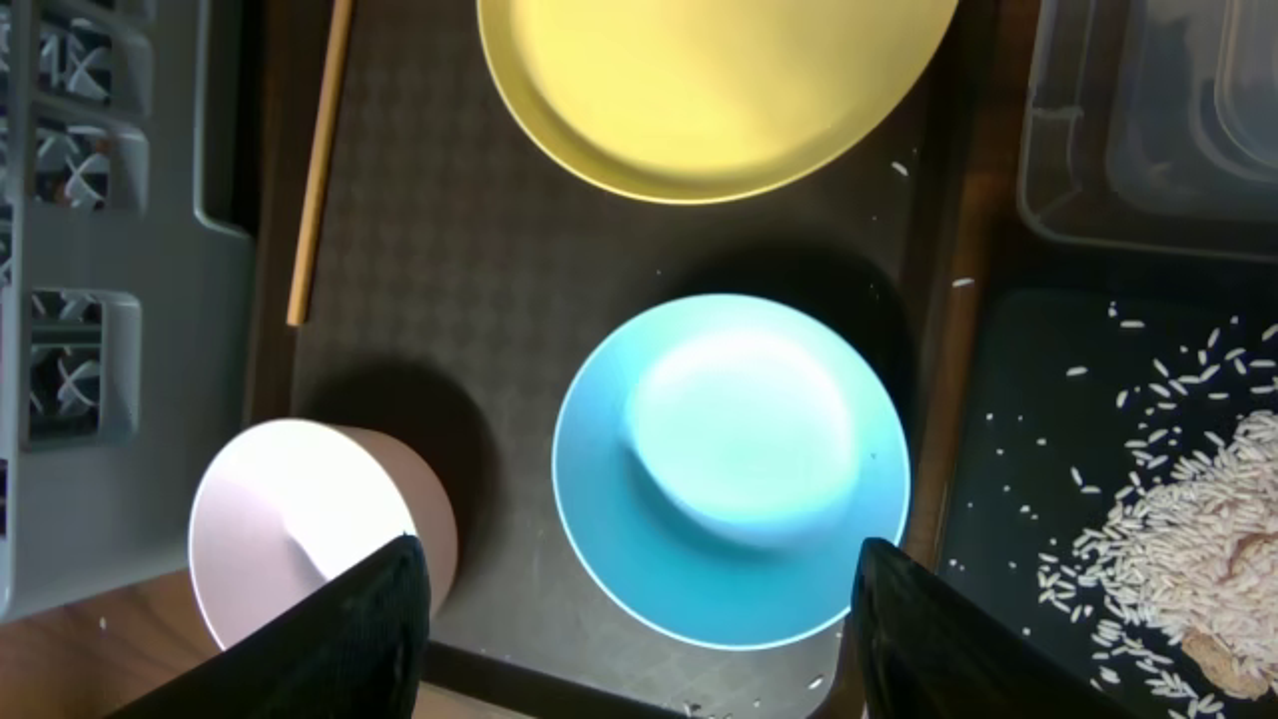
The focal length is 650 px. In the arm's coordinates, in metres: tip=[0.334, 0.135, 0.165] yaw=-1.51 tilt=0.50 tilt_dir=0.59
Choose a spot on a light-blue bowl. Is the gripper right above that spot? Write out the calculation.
Light-blue bowl: at (729, 460)
Spot straight below the gripper: (750, 444)
Error right in the picture ≈ -0.007 m
Error up in the picture ≈ -0.007 m
Picture right, in the arm's axes = (cos(yaw), sin(yaw)) = (cos(-1.51), sin(-1.51)) = (0.061, -0.998)
Picture up, in the arm's axes = (-sin(yaw), cos(yaw)) = (0.998, 0.061)
Move = error right * picture right + error up * picture up = -0.007 * (0.061, -0.998) + (-0.007) * (0.998, 0.061) = (-0.007, 0.007) m
New position = tip + move = (0.334, 0.135) + (-0.007, 0.007) = (0.327, 0.142) m
Length of the move = sqrt((-0.007)^2 + 0.007^2) = 0.010 m
Lined up (within 0.02 m)? 0.010 < 0.02, so yes
